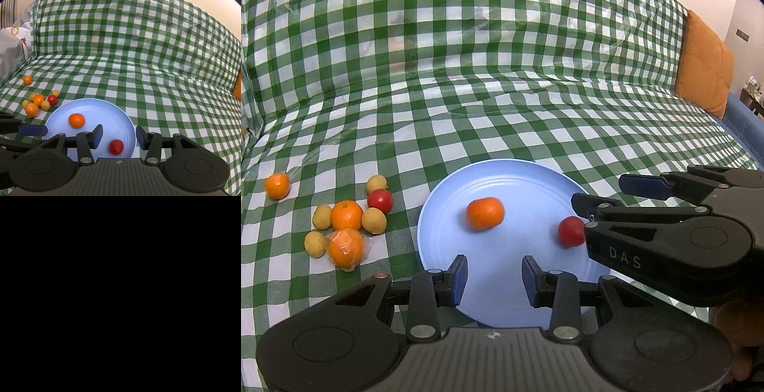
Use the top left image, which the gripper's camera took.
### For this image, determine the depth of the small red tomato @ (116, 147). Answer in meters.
0.198 meters

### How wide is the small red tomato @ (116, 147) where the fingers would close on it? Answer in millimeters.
30 millimeters

